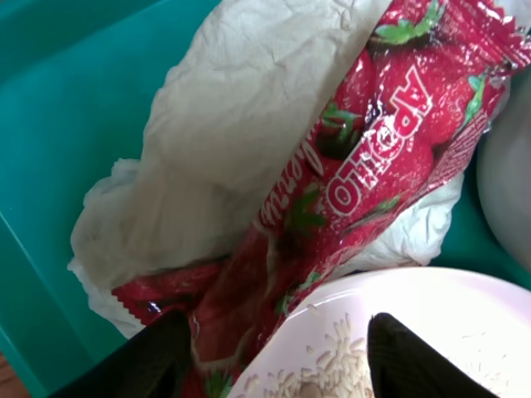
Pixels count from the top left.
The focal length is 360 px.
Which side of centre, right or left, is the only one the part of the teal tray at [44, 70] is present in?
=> left
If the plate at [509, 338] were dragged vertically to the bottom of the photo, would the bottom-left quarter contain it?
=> no
